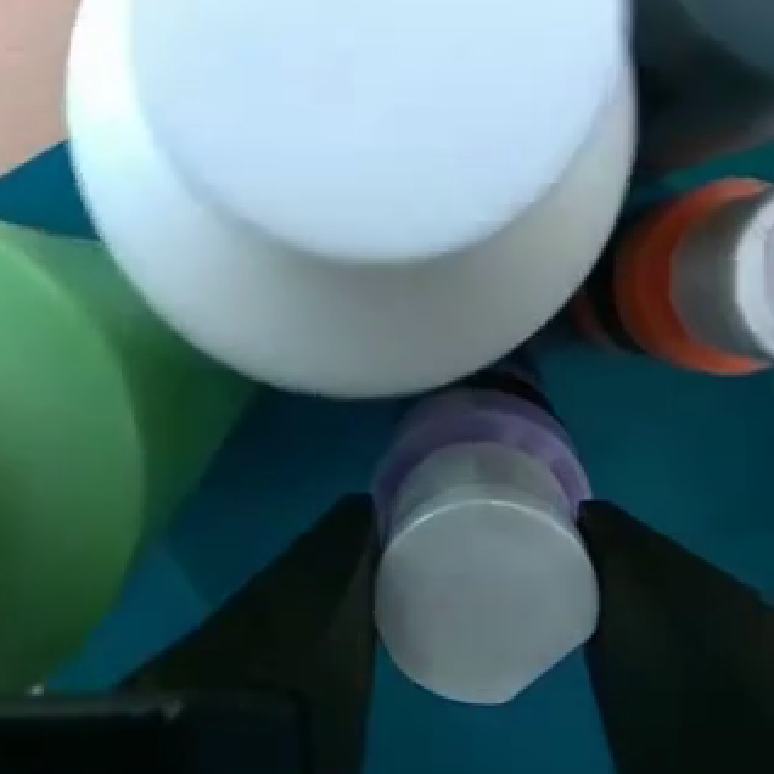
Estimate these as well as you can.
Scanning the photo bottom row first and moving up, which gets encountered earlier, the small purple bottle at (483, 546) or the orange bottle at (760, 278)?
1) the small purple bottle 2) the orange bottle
1
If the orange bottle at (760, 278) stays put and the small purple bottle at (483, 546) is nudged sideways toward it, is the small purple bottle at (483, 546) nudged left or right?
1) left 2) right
2
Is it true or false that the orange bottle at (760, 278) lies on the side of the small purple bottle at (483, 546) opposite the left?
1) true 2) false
1
